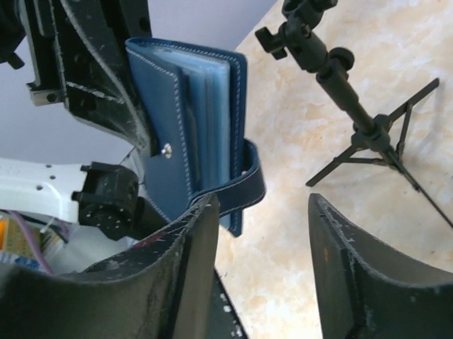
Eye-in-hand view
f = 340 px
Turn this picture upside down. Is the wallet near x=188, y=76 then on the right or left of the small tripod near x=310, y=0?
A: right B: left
A
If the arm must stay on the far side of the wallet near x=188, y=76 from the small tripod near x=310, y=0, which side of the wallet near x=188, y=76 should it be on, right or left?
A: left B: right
A
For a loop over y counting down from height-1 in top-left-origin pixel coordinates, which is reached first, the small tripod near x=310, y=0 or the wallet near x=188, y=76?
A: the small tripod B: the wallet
B
